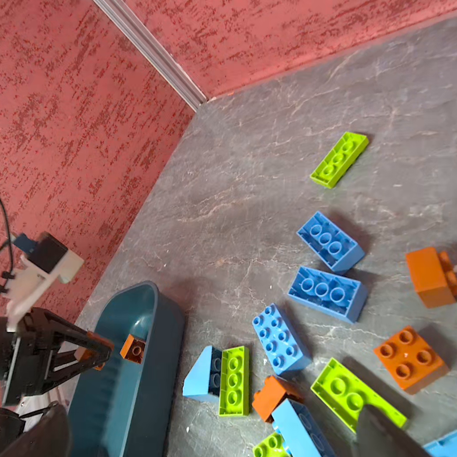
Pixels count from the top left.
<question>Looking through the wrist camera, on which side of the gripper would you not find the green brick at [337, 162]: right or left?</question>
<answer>Left.</answer>
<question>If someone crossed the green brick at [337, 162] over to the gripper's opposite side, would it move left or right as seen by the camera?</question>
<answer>Left.</answer>
